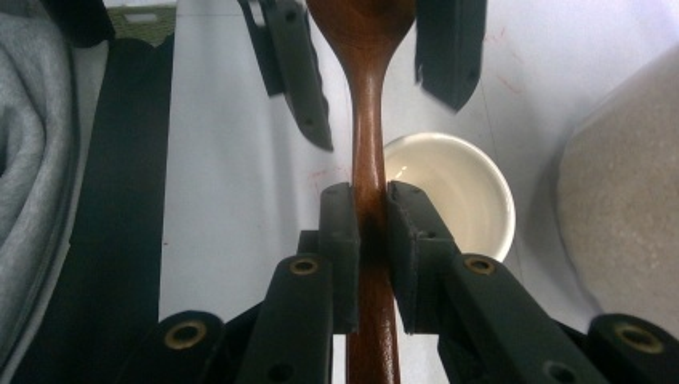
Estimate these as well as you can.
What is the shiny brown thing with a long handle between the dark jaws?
A wooden spoon.
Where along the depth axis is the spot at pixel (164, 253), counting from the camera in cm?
18.7 centimetres
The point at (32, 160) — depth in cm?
22.9 centimetres
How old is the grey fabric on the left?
I can't tell how old the grey fabric is from a photo.
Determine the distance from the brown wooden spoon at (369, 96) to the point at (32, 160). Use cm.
25.1 centimetres
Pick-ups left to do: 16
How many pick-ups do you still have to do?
I have 16 pick-ups left to do.
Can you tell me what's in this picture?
A dark gripper is holding a brown wooden spoon over a pale surface, with a cream round container behind it, grey fabric on the left and a beige rounded object on the right.
